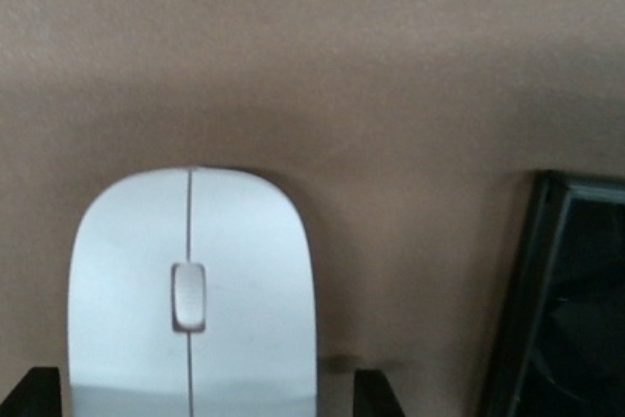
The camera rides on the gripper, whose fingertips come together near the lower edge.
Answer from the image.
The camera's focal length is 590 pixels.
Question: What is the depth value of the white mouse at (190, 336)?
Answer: I'd say 0.122 m.

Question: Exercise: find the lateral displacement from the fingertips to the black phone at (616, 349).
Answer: Approximately 0.094 m right.

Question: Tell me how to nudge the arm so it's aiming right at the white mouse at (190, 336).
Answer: Shift 0.001 m left and 0.035 m up.

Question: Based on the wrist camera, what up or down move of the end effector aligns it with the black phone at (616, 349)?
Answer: Moving 0.029 m up aligns it.

